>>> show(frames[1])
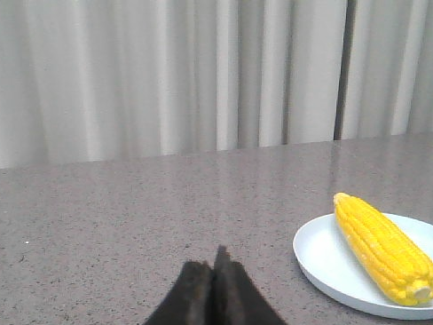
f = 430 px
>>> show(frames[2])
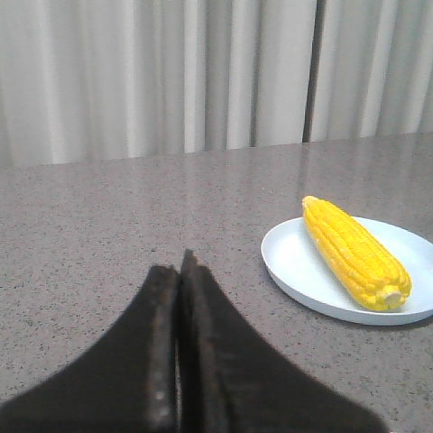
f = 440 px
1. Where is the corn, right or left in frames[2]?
right
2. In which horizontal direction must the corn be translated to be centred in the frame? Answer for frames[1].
left
